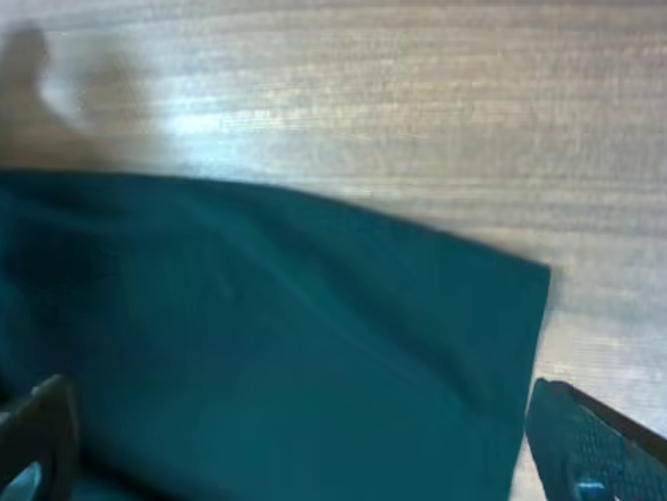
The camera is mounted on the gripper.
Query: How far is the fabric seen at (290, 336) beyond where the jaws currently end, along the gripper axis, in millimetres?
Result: 169mm forward.
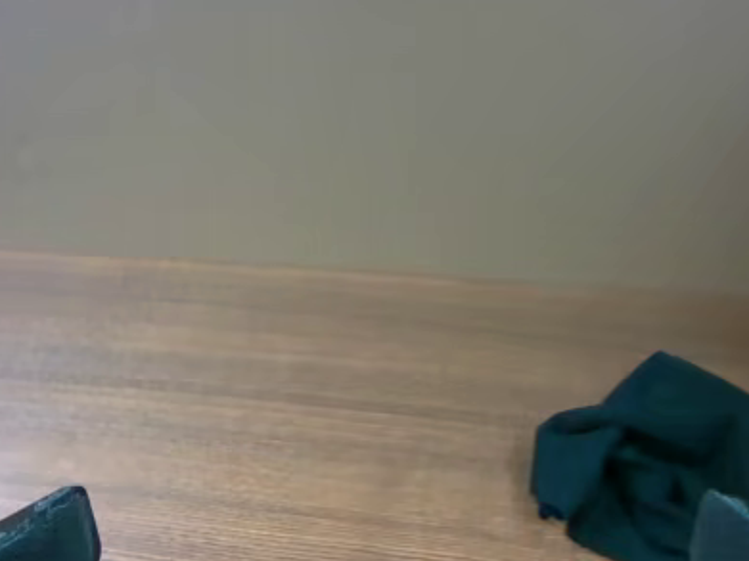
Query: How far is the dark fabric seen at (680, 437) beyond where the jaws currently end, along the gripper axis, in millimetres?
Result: 202mm forward.
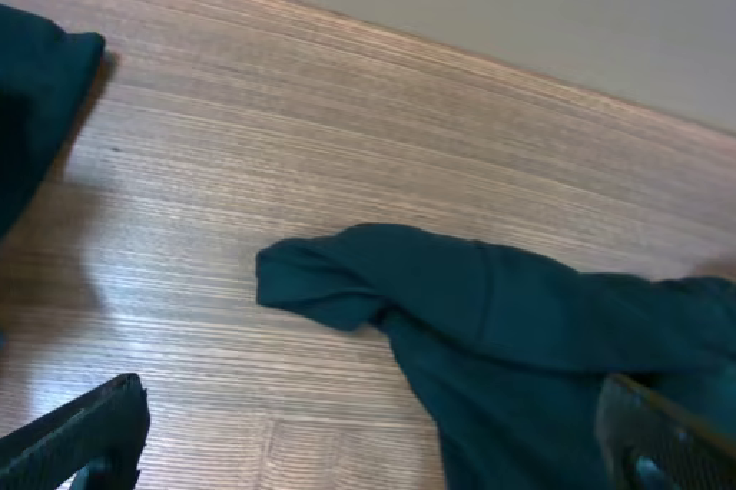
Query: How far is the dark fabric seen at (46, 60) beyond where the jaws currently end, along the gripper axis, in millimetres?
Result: 211mm forward.
